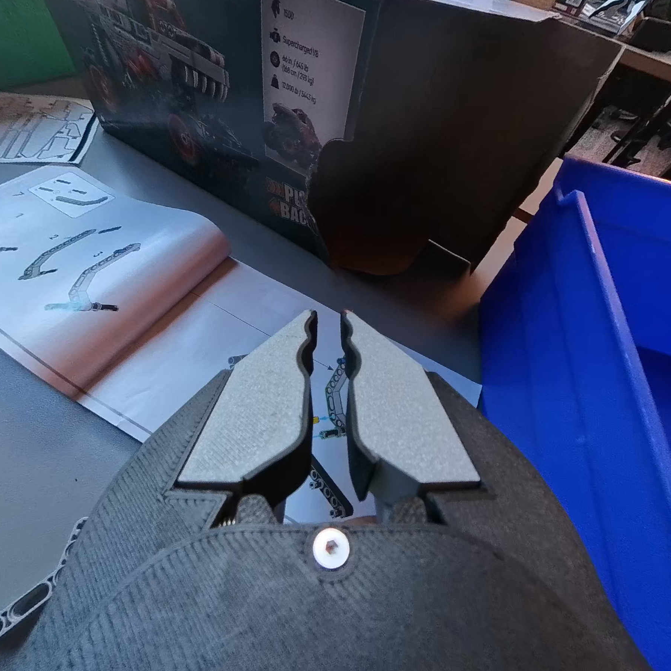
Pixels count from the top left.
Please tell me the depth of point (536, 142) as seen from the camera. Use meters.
Approximately 0.180 meters
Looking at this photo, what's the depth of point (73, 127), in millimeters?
Approximately 280 millimeters
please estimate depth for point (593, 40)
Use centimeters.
Approximately 14.5 centimeters
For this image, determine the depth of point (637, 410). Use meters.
Approximately 0.084 meters
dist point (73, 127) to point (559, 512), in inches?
Approximately 16.9 inches
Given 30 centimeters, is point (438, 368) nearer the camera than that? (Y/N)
Y
